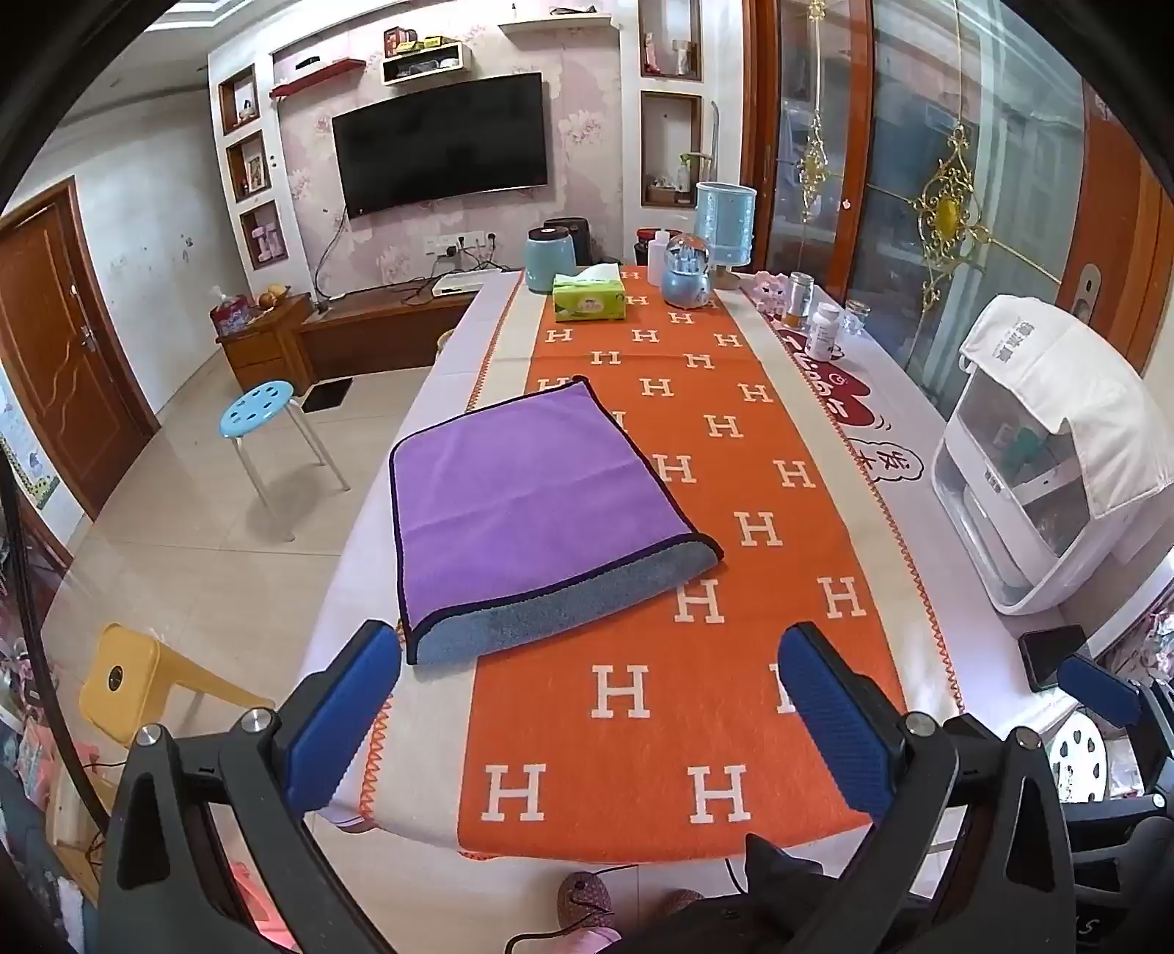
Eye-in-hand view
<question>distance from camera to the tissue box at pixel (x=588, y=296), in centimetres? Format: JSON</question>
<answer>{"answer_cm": 77.1}</answer>
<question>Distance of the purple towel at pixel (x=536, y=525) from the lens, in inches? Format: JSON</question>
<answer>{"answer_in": 17.9}</answer>
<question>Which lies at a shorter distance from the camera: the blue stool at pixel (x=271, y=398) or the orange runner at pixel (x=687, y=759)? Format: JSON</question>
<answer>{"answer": "orange runner"}</answer>
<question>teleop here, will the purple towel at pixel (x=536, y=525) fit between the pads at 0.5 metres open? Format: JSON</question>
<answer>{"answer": true}</answer>
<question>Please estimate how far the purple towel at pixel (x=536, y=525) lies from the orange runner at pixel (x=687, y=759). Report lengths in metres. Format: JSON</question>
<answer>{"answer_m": 0.267}</answer>
